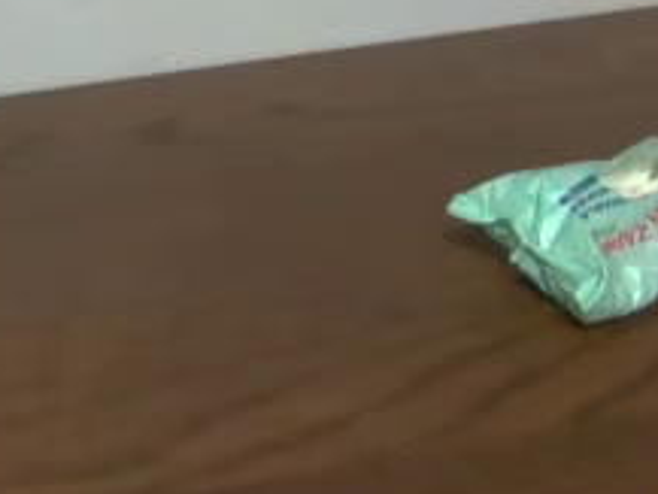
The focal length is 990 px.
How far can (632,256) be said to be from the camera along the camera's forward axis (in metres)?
0.413

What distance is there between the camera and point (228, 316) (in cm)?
40.5

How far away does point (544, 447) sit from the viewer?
35.1 cm

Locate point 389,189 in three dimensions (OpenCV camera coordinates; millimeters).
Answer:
(27, -28, 494)

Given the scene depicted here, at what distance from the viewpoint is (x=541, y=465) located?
0.343m

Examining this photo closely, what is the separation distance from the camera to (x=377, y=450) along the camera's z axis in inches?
13.61

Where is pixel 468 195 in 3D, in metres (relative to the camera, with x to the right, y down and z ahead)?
(0.057, -0.022, 0.439)

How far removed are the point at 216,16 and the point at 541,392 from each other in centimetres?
33.4

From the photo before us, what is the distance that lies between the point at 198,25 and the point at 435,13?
0.156m

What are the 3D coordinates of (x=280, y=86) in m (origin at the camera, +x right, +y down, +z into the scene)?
(-0.031, -0.097, 0.596)

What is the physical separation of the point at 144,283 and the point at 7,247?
0.076m

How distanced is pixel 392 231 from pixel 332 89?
158 millimetres

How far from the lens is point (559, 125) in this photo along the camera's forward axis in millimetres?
553

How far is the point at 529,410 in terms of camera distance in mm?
365

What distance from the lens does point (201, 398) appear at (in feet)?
1.193

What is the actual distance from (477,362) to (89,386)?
14.6 centimetres

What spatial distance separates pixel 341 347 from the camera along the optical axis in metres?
0.391

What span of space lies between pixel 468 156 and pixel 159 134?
0.542 ft
